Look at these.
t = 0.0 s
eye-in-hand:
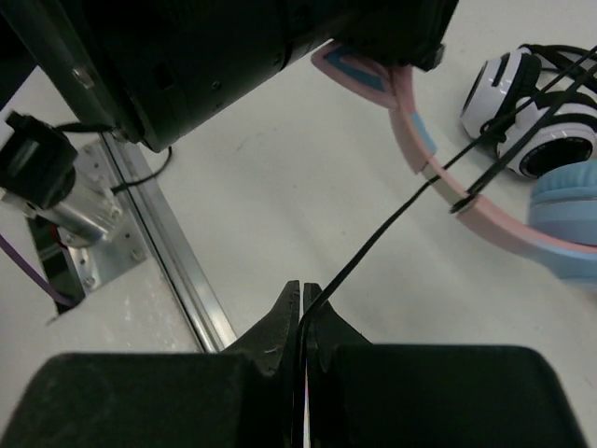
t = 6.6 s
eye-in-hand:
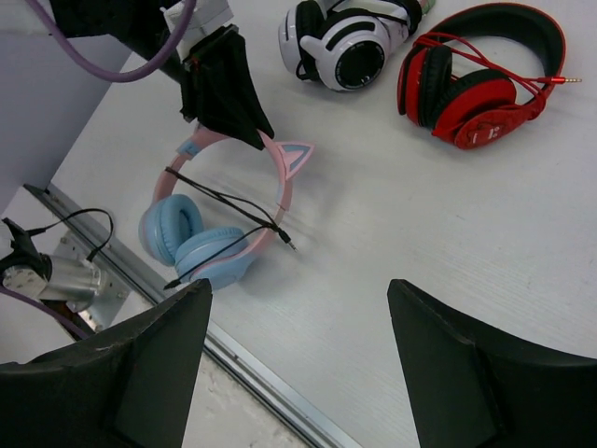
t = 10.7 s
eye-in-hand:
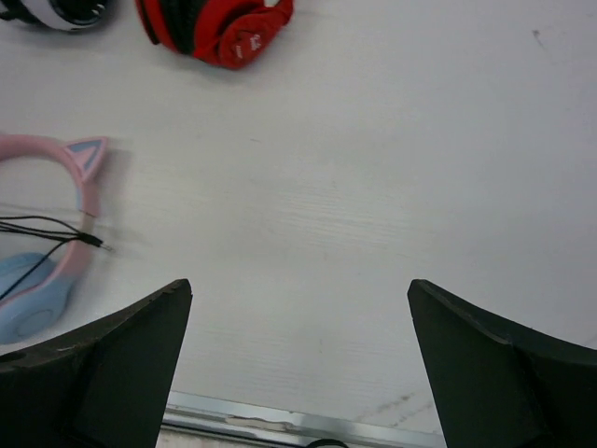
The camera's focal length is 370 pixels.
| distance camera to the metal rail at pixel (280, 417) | 36.4 cm |
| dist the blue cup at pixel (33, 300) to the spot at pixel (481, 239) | 43.3 cm |
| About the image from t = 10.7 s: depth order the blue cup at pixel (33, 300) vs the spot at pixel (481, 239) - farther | the spot at pixel (481, 239) |
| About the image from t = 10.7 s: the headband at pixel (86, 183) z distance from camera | 36.4 cm |
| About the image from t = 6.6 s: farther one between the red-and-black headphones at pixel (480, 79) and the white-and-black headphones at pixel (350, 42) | the white-and-black headphones |
